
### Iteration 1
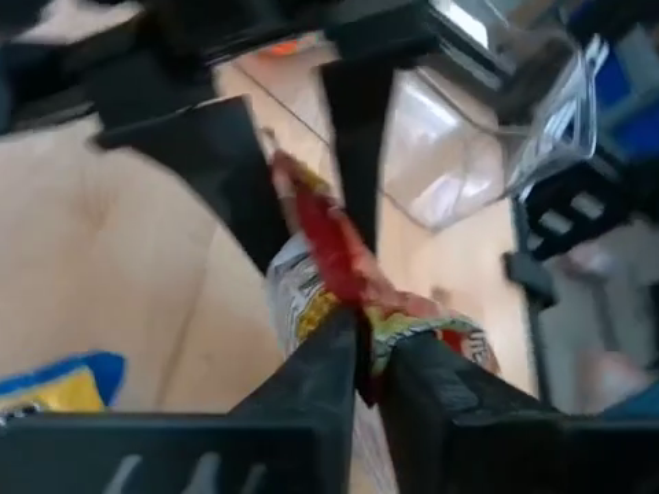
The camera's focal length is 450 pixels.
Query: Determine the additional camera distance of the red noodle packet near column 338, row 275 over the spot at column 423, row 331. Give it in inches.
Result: 0.8in
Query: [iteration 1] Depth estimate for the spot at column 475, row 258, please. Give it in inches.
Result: 13.0in

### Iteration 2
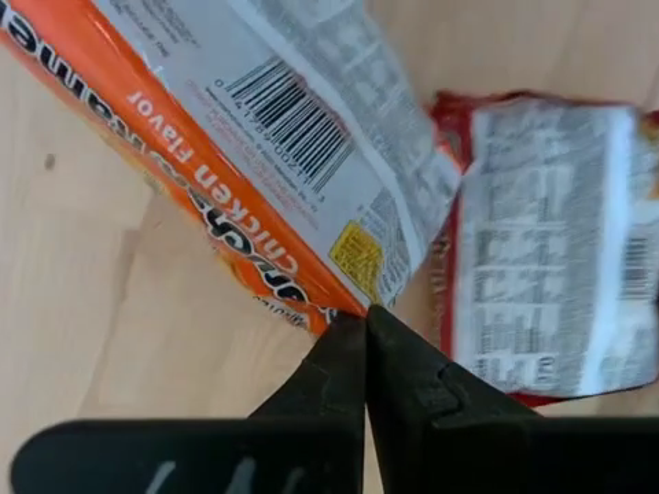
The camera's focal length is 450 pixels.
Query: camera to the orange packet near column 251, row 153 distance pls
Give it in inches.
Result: 3.6in

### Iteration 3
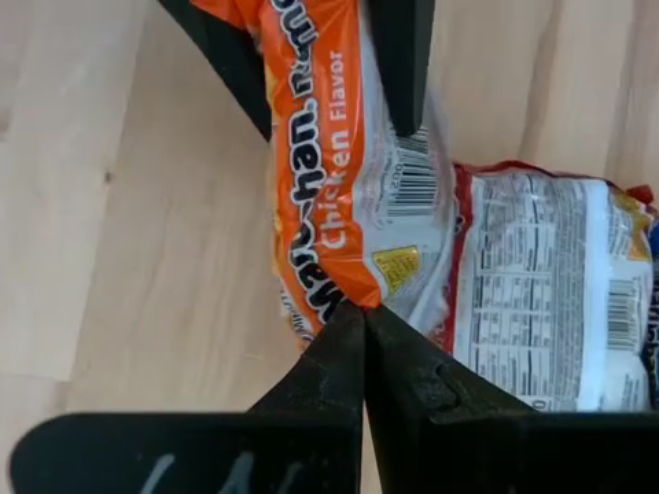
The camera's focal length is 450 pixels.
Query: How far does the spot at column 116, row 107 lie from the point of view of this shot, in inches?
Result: 7.7in
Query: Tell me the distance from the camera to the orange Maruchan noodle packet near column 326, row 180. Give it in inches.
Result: 3.7in

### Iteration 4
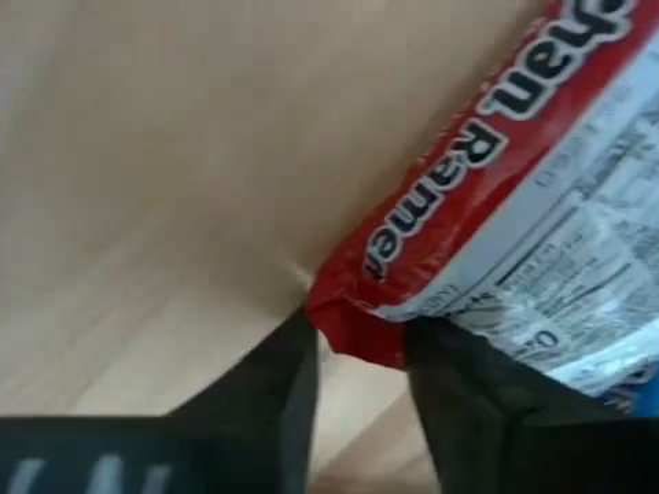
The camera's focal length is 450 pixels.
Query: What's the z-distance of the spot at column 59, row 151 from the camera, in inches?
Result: 2.5in
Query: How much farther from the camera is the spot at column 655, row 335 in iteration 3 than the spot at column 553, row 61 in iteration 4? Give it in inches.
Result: 4.5in
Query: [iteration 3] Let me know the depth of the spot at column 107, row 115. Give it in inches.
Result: 7.7in

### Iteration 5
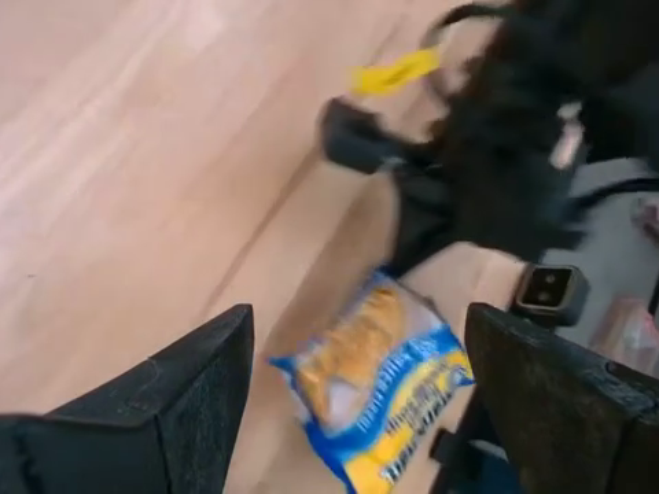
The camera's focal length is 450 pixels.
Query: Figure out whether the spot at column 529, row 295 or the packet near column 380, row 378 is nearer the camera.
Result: the packet near column 380, row 378
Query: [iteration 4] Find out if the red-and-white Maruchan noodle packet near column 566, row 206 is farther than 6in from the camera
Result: no

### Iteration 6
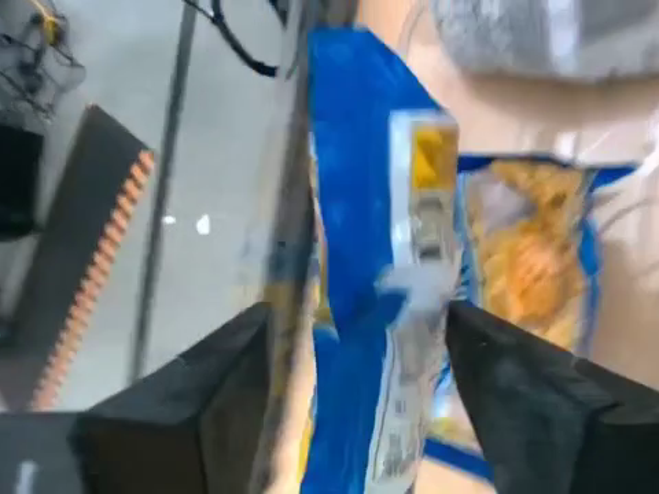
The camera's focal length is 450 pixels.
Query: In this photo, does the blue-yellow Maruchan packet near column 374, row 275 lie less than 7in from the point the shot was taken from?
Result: yes
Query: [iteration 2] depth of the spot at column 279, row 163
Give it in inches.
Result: 3.7in
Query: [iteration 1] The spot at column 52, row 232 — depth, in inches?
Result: 7.1in
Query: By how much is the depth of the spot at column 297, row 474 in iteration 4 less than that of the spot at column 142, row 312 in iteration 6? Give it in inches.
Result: 50.0in
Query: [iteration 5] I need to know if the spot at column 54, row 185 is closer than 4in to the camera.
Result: no
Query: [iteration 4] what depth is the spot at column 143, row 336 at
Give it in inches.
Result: 3.5in
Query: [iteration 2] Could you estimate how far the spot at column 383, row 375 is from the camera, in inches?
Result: 3.0in
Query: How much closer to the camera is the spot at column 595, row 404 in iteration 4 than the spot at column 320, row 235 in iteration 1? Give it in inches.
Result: 2.3in
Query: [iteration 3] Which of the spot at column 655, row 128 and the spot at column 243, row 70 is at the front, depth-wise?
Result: the spot at column 243, row 70
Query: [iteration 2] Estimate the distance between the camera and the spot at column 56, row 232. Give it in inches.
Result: 6.5in
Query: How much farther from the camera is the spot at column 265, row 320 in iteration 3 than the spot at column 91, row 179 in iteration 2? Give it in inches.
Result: 1.5in
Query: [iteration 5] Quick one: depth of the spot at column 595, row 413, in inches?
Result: 2.5in
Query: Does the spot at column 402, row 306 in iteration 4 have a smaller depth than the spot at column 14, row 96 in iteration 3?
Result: yes
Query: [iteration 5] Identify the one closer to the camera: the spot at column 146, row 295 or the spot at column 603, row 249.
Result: the spot at column 146, row 295
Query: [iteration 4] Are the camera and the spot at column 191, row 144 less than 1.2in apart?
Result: no
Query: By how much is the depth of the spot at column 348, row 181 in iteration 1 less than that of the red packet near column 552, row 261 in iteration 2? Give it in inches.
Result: 1.7in
